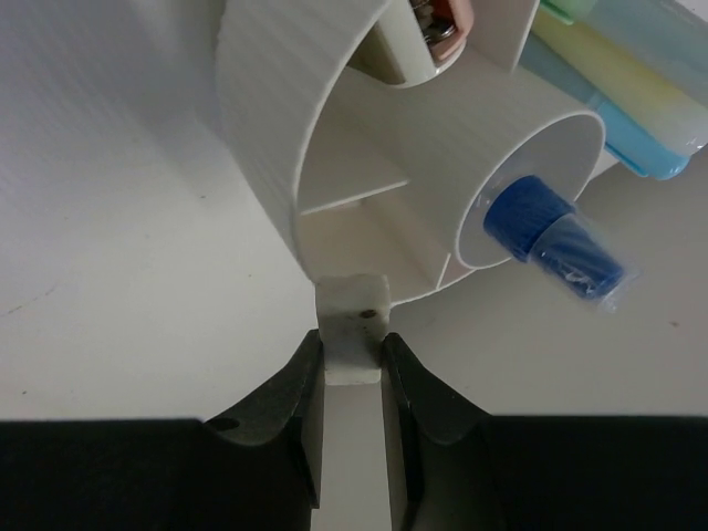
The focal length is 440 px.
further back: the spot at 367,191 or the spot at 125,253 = The spot at 125,253.
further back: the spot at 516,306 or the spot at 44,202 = The spot at 516,306.
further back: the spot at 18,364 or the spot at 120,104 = The spot at 18,364.
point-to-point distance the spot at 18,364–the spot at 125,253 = 88 mm.
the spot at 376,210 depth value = 217 mm.
